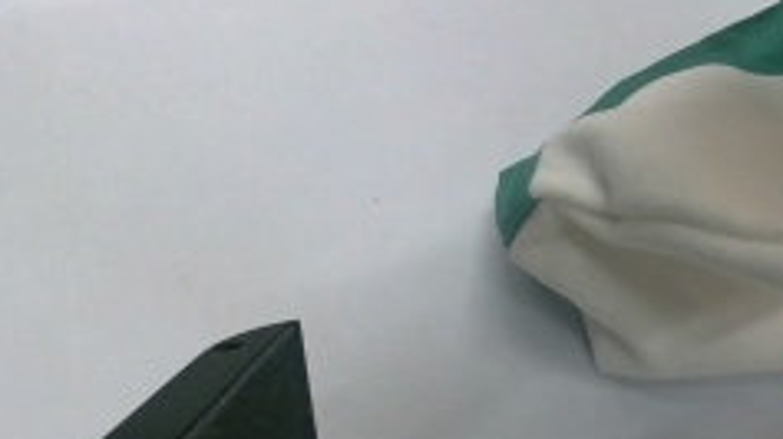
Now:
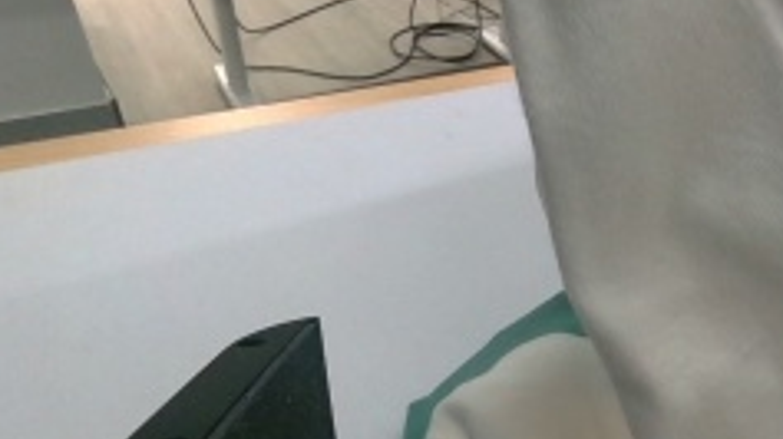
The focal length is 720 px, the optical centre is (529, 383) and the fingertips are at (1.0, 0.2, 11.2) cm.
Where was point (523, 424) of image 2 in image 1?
[682, 142]
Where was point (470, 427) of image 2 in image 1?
[599, 158]
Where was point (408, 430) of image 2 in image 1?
[500, 200]
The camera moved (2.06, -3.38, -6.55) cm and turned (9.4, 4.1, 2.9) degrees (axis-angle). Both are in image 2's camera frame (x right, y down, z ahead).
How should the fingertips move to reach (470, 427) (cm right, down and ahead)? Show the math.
Match in image 1: (599, 158)
Lens distortion: small
Corrected for the turn = (599, 158) rotated by (-9.4, -4.1, -2.9) degrees = (537, 281)
Parallax in y = 281 - 427 = -146 px
Pixels from centre = 281 - 383 = -102 px
Depth = (focal length × move down - pixels from centre × move ahead) / parallax = (720 × (-3.38) - (-102) × (-6.55)) / (-146) = (-2433.6 - 668.1) / (-146) = -3101.7 / (-146) = 21.2 cm
Right of the camera = (x - centre x) × depth / focal length = (470 - 529) × 21.2 / 720 = -1.7 cm
Down from the camera = (y - centre y) × depth / focal length = (427 - 383) × 21.2 / 720 = 1.3 cm
Offset = (right, down, depth) - fingertips = (-1.7, 1.3, 21.2) - (1.0, 0.2, 11.2) = (-2.7, 1.1, 10.0) cm
Between the fingers? no
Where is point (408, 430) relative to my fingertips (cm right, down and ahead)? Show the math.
Match in image 1: (500, 200)
Lens distortion: small
Corrected for the turn = (500, 200) rotated by (-9.4, -4.1, -2.9) degrees = (443, 324)
Parallax in y = 324 - 430 = -106 px
Pixels from centre = 324 - 383 = -59 px
Depth = (focal length × move down - pixels from centre × move ahead) / parallax = (720 × (-3.38) - (-59) × (-6.55)) / (-106) = (-2433.6 - 386.45) / (-106) = -2820.05 / (-106) = 26.6 cm
Right of the camera = (x - centre x) × depth / focal length = (408 - 529) × 26.6 / 720 = -4.5 cm
Down from the camera = (y - centre y) × depth / focal length = (430 - 383) × 26.6 / 720 = 1.7 cm
Offset = (right, down, depth) - fingertips = (-4.5, 1.7, 26.6) - (1.0, 0.2, 11.2) = (-5.5, 1.5, 15.4) cm
Between the fingers? no
